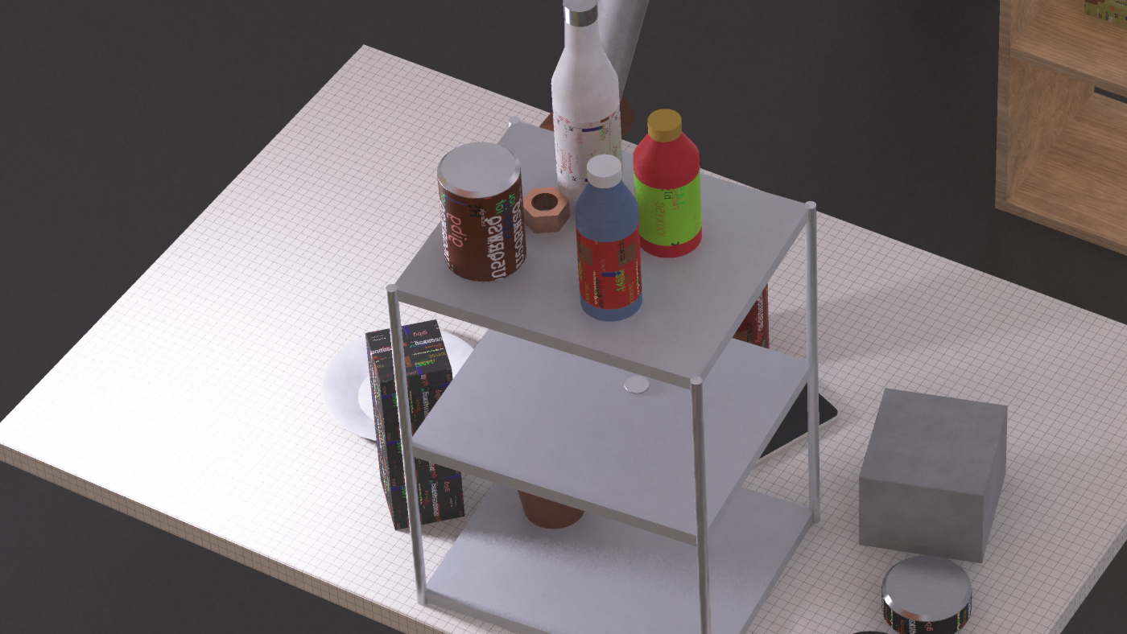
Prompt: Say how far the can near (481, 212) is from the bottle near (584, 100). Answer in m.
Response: 0.14m

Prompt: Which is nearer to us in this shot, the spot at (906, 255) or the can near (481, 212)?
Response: The can near (481, 212)

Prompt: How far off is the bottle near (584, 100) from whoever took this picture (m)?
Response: 4.10m

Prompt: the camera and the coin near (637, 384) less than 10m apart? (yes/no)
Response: Yes

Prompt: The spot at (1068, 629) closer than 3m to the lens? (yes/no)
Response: No

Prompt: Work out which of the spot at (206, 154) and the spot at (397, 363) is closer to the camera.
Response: The spot at (397, 363)

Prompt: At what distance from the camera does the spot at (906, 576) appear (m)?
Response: 4.38m

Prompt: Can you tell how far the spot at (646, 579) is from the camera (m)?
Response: 4.42m

